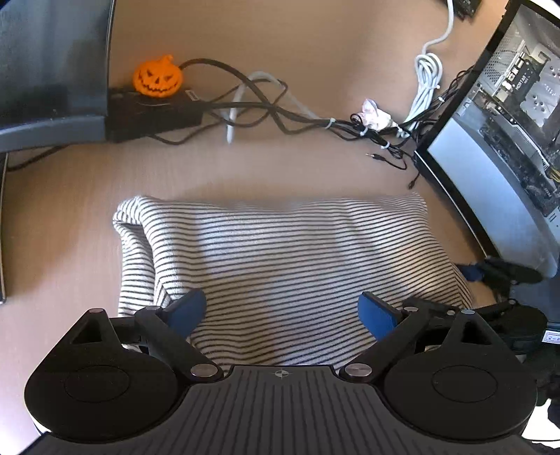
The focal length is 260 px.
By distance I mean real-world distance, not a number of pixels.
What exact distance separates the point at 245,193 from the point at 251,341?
150 mm

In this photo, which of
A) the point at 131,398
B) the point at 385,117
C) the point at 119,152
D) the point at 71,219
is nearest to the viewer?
the point at 131,398

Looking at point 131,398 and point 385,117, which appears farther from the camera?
point 385,117

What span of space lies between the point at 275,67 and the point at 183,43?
12.6cm

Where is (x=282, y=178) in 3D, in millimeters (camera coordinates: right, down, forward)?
(4, -57, 281)

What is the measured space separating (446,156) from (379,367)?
1.430 feet

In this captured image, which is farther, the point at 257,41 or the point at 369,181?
the point at 369,181

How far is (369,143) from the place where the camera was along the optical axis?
0.403 m

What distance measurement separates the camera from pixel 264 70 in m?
0.298

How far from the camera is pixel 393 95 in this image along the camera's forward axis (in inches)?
15.23

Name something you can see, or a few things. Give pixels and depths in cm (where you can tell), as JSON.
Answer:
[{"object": "black-and-white striped garment", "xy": [280, 259], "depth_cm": 16.8}, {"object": "black box", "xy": [151, 114], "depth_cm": 23.4}, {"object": "glass-sided computer case", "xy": [508, 116]}]

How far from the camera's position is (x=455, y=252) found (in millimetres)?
319

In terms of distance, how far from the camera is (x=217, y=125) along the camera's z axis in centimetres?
30.1

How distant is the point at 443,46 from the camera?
302 mm

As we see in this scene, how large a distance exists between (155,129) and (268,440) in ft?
0.967

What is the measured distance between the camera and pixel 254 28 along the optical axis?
0.804 ft

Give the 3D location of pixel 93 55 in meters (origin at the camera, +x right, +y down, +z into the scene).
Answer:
(-0.093, -0.088, 0.083)

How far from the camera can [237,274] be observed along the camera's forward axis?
0.490 ft
